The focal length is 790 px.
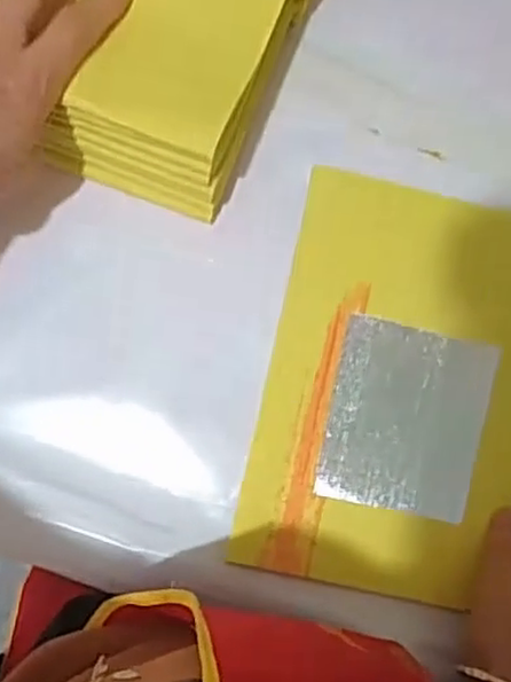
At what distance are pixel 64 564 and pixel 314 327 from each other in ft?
0.637

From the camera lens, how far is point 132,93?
16.65 inches

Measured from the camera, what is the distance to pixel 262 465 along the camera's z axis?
1.425 feet

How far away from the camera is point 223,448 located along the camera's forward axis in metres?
0.447

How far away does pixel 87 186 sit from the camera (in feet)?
1.515

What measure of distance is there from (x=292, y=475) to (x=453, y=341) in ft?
0.391

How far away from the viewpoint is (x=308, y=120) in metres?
0.472

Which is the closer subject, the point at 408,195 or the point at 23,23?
the point at 23,23

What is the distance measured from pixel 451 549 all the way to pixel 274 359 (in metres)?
0.149

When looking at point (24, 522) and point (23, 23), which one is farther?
point (24, 522)

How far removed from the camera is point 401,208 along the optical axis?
451 millimetres

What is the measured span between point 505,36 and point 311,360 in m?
0.218

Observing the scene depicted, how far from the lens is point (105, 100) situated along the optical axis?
42.2 centimetres

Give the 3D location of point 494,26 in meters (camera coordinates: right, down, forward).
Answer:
(0.138, -0.178, 0.479)

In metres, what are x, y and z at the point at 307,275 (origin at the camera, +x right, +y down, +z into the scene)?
(0.030, -0.035, 0.454)

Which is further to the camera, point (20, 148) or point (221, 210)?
point (221, 210)

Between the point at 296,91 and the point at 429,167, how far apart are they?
0.087 m

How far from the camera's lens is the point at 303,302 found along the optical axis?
452 millimetres

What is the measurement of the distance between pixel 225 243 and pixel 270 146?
6.1cm

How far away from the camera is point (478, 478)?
0.439 metres

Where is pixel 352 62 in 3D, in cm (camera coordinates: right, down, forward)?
(5.7, -15.6, 47.9)
